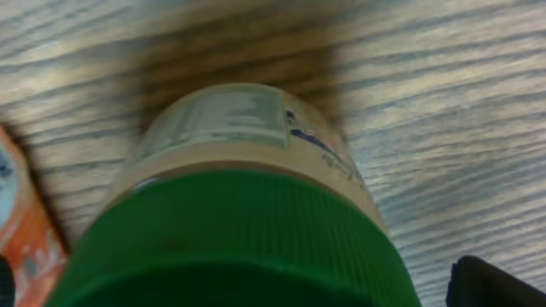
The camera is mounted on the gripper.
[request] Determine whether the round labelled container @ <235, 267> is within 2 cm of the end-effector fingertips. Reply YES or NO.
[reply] NO
